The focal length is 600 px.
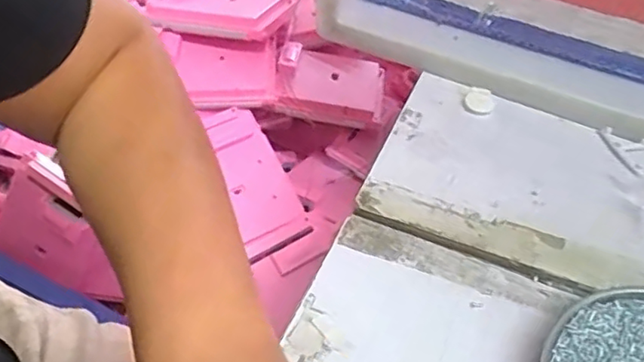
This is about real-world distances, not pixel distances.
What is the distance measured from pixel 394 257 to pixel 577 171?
153mm

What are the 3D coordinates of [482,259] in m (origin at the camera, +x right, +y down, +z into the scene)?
(0.100, 0.049, 0.374)

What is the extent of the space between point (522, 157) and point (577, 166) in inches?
1.49

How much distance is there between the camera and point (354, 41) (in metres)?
0.522

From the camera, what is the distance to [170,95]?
323 millimetres

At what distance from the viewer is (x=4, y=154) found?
0.801 meters

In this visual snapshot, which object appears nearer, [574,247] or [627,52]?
[574,247]

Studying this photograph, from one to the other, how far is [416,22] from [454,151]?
14.3cm

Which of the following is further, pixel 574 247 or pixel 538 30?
pixel 538 30

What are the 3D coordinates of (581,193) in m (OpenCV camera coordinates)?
(0.176, 0.008, 0.408)

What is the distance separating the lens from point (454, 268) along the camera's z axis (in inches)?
14.66

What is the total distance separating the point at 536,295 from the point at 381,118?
43.7 cm

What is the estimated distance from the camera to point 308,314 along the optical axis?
34.8 cm

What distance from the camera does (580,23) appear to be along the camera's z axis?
0.517m

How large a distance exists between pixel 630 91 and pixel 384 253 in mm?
236

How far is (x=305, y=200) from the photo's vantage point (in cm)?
70.3

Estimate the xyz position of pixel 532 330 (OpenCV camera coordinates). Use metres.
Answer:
(0.119, 0.085, 0.343)

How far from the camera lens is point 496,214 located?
0.391m

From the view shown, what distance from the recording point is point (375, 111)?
735mm

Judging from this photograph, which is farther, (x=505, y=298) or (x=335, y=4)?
(x=335, y=4)

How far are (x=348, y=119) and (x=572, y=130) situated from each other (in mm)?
325

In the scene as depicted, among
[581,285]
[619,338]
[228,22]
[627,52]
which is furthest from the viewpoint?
[228,22]

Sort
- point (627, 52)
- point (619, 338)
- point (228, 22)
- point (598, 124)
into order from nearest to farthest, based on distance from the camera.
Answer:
point (619, 338)
point (598, 124)
point (627, 52)
point (228, 22)
